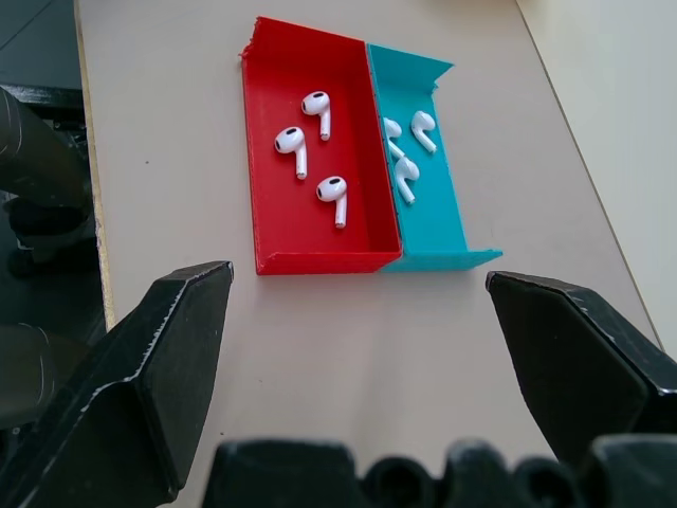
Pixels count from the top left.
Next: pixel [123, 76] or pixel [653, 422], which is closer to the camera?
Pixel [653, 422]
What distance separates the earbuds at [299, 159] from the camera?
256 millimetres
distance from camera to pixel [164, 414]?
62 millimetres
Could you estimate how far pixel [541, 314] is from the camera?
80 millimetres
